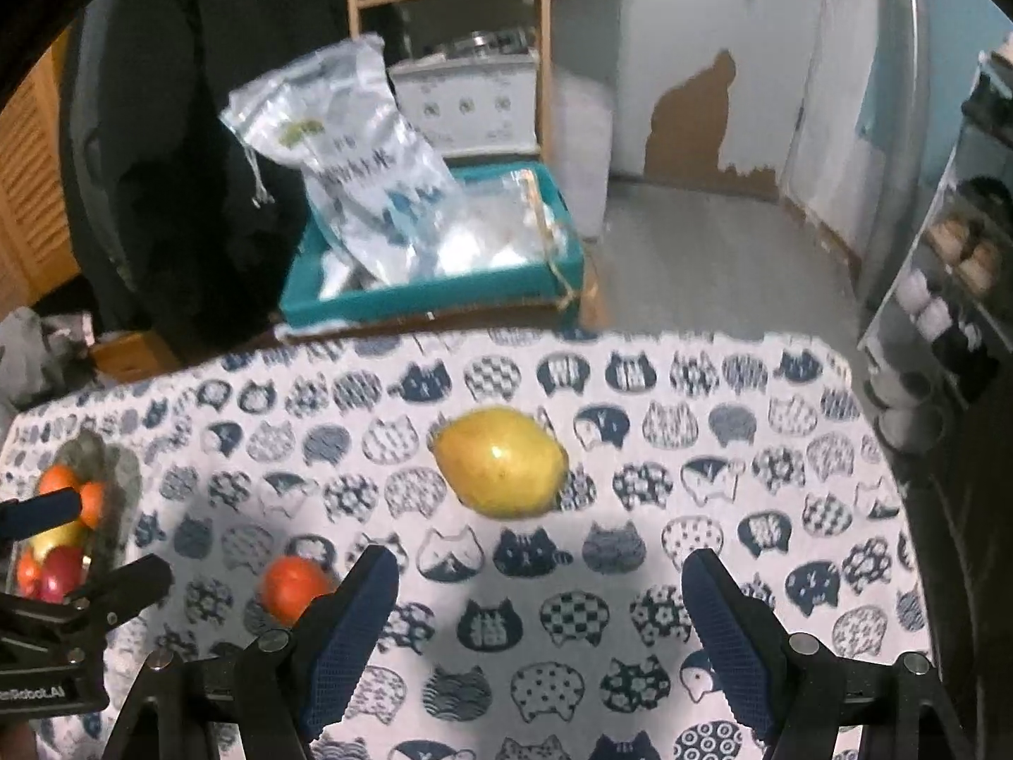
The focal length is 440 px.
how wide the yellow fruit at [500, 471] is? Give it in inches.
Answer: 2.6 in.
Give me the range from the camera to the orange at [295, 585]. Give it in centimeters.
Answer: 21.0 cm.
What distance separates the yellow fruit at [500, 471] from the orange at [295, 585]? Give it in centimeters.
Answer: 13.7 cm.
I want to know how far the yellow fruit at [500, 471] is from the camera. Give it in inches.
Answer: 9.4 in.
